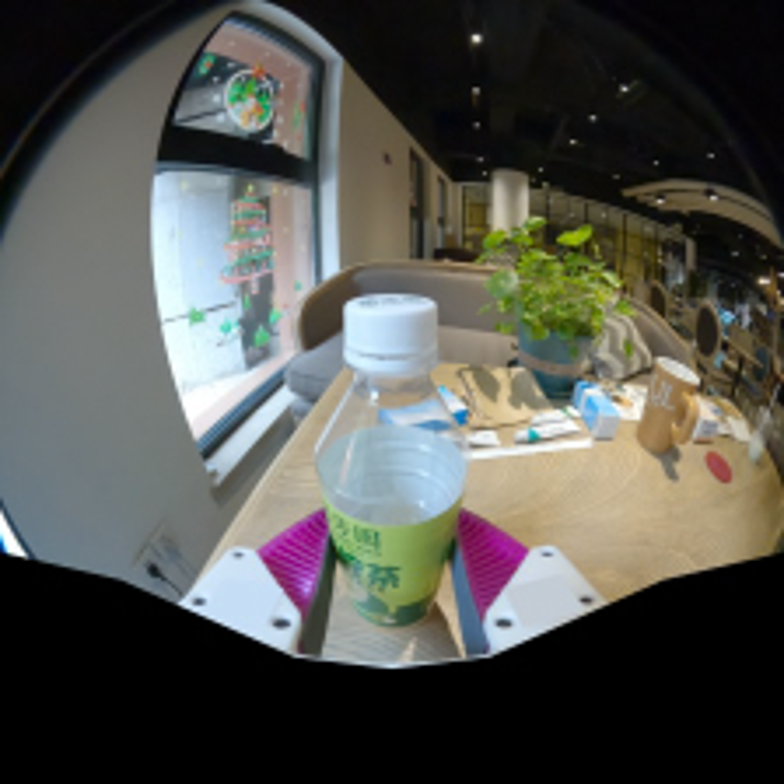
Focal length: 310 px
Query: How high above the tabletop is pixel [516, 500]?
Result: 0 mm
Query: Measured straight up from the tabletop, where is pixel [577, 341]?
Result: 108 mm
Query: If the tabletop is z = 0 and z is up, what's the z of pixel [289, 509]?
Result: 0 mm
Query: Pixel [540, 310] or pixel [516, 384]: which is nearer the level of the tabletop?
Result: pixel [516, 384]
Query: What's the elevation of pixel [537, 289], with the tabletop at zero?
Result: 180 mm
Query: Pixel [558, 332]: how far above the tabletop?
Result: 120 mm
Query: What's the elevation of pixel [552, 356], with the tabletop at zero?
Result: 74 mm
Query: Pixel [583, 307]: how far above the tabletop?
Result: 166 mm
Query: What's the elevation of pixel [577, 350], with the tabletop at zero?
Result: 91 mm
